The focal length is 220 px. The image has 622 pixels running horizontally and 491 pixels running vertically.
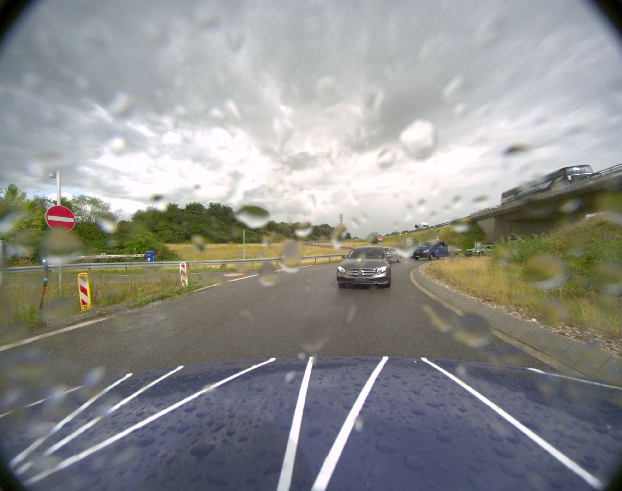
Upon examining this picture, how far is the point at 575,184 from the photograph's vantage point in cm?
2141

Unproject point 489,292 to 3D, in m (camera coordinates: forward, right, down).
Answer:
(6.18, 5.02, 1.25)

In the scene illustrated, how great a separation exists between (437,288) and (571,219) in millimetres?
45173

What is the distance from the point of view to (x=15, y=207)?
73.1 feet

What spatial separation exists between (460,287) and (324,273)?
7037 mm

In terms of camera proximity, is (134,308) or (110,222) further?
(110,222)

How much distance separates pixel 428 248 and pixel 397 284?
15135 millimetres

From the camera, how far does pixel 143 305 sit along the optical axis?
21.0 feet

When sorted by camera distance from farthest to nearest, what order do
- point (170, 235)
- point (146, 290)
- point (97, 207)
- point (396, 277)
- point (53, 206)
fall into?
point (170, 235) → point (97, 207) → point (53, 206) → point (396, 277) → point (146, 290)

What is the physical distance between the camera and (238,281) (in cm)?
1071

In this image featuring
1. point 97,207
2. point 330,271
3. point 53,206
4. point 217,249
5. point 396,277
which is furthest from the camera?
point 217,249

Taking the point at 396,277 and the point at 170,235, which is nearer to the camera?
the point at 396,277

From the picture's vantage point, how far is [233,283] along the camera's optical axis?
1041cm

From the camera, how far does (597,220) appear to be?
11.0 meters

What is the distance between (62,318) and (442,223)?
75739mm

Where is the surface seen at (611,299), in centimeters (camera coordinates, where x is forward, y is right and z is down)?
(484, 662, 115)

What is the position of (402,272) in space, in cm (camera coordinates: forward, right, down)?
(1274, 524, 144)

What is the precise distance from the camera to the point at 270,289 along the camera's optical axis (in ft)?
28.2

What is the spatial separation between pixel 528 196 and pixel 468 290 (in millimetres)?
33223

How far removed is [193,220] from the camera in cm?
7909

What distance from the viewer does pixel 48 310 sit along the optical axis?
457 cm

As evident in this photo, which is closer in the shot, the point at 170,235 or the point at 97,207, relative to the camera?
the point at 97,207

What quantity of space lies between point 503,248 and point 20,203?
40.3 m
